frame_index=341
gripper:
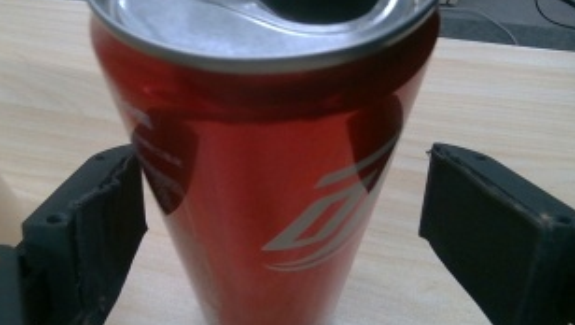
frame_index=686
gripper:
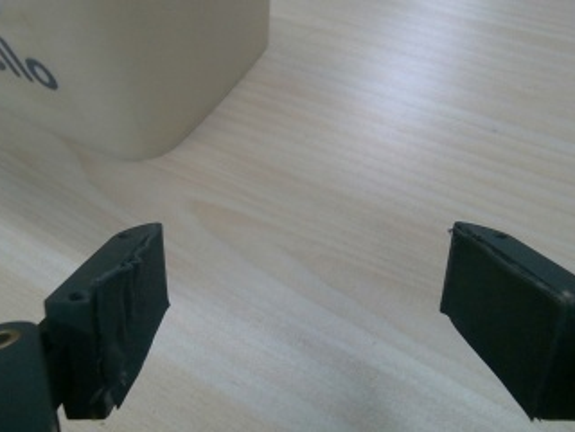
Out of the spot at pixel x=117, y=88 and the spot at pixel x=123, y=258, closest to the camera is the spot at pixel x=123, y=258.
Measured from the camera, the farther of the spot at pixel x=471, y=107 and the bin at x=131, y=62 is the spot at pixel x=471, y=107.
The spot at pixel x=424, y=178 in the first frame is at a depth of 21.8 cm.
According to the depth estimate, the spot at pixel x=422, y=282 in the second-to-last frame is 18.5 cm from the camera.
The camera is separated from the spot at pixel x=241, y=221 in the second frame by 17.7 cm.
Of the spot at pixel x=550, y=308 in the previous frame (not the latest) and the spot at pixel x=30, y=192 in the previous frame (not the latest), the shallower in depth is the spot at pixel x=550, y=308 in the previous frame (not the latest).
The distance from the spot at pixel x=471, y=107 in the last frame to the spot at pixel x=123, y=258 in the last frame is 21.5 cm.
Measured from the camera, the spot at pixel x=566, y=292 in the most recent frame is 6.7 cm away.
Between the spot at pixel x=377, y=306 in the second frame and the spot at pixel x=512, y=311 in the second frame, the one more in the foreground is the spot at pixel x=512, y=311 in the second frame.
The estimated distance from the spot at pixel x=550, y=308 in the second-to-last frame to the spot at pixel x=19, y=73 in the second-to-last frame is 30.2 cm.
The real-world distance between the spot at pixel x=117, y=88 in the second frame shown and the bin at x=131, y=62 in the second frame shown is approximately 1.4 cm.
